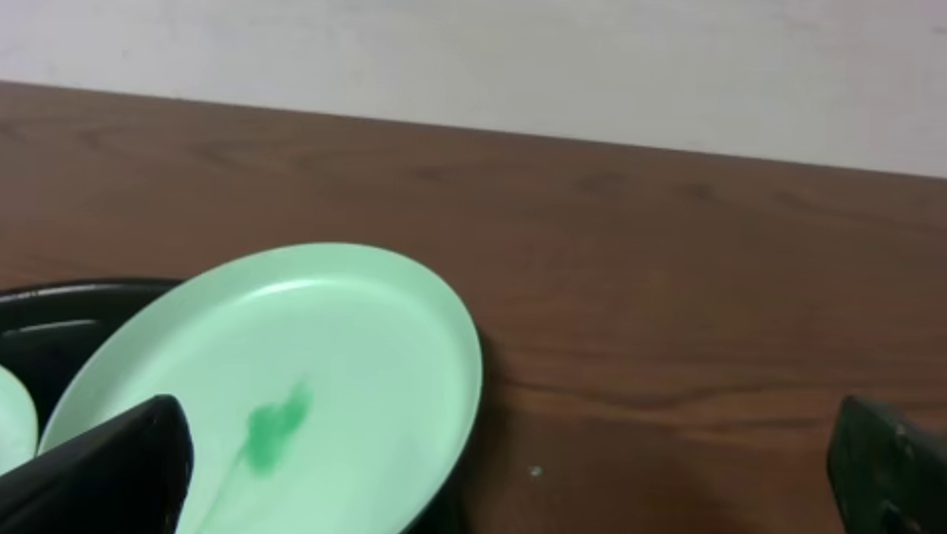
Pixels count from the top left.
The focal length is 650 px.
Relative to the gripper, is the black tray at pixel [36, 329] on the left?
Yes.
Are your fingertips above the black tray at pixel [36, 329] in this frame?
No.
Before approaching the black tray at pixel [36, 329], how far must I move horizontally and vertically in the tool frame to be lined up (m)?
Left by 0.246 metres / down by 0.124 metres.
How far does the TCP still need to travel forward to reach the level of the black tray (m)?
About 0.210 metres.
